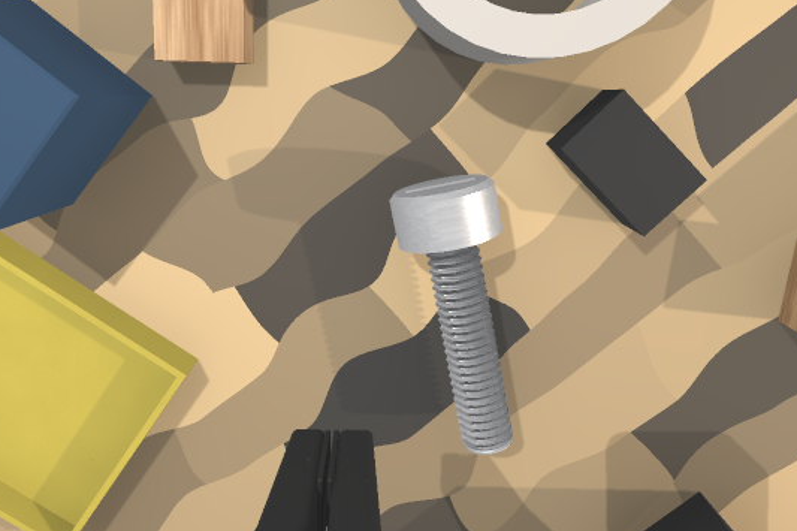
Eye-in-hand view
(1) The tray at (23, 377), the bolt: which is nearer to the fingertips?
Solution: bolt
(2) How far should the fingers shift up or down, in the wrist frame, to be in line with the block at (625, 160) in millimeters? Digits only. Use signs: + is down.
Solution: -57
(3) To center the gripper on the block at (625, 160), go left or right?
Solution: right
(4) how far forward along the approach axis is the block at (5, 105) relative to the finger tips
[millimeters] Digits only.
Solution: 57
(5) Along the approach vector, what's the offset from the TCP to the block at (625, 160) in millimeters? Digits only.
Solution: 88
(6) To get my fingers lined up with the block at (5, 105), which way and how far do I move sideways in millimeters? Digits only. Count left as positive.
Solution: 99
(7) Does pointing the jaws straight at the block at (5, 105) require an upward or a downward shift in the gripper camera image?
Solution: up
